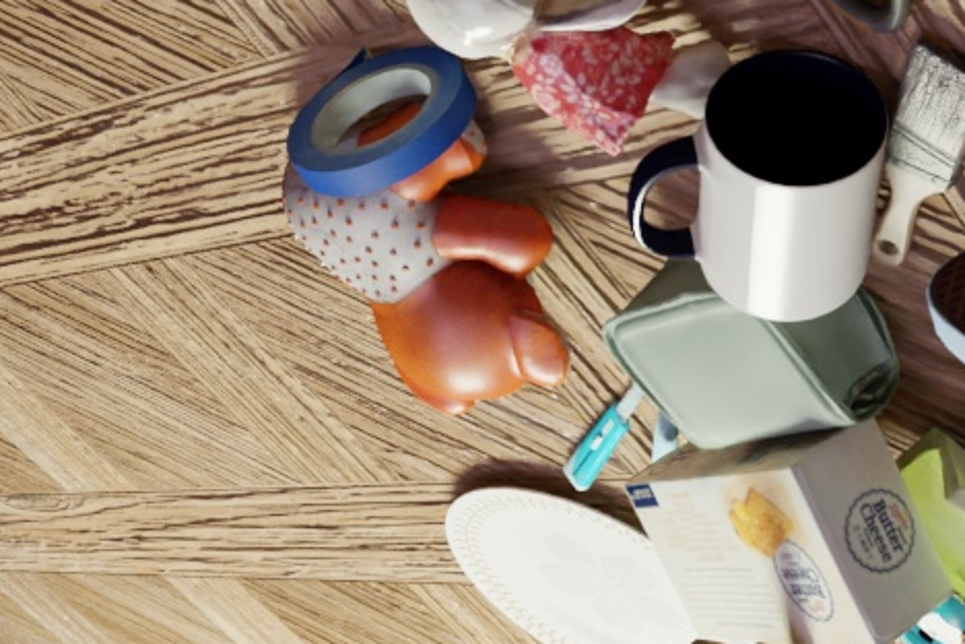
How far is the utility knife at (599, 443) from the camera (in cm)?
113.5
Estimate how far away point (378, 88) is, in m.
0.917
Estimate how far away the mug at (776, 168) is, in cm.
83.5
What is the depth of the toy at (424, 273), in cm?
101.6
